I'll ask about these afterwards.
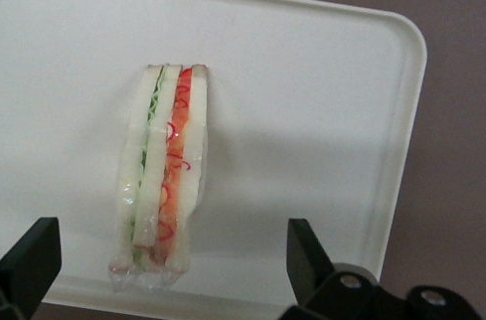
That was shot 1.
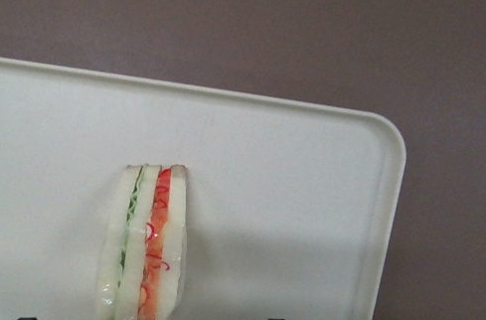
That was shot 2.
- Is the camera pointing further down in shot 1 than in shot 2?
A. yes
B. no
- A.
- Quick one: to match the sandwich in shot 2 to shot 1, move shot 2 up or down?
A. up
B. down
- A.
